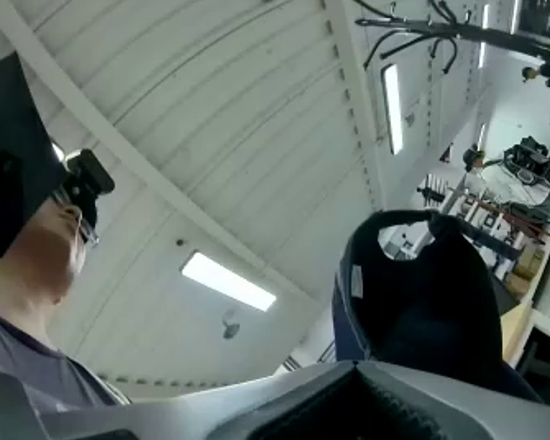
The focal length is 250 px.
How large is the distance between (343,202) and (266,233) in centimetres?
121.0

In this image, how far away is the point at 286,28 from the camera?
170.8 centimetres

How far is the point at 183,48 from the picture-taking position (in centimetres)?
144.3

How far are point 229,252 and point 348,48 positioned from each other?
2.109 meters

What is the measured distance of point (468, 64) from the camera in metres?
3.517

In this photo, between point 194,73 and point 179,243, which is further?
point 179,243

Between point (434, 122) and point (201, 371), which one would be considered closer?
point (201, 371)

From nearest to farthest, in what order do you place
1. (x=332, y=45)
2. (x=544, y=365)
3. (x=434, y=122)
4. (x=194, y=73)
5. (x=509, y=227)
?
(x=544, y=365) < (x=194, y=73) < (x=332, y=45) < (x=509, y=227) < (x=434, y=122)

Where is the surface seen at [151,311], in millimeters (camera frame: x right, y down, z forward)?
(-1084, 736, 2090)

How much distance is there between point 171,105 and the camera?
1586 mm

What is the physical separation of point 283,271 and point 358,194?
1503 mm

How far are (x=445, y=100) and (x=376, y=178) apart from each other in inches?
91.96

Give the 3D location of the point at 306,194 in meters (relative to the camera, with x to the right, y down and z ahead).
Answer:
(0.328, -0.279, 2.711)

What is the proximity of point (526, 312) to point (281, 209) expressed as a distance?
2244mm

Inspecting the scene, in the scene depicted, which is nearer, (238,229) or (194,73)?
(194,73)

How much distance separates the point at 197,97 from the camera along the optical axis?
1655mm

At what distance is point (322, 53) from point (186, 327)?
279.7cm

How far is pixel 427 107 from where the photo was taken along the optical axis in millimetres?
3372

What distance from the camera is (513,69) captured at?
11.103ft

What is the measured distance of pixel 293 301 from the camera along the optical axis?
3281mm

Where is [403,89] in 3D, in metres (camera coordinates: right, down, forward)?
(1.563, -1.797, 2.815)

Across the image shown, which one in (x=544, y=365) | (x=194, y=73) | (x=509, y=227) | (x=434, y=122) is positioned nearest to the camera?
(x=544, y=365)

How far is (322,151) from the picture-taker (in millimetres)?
2569
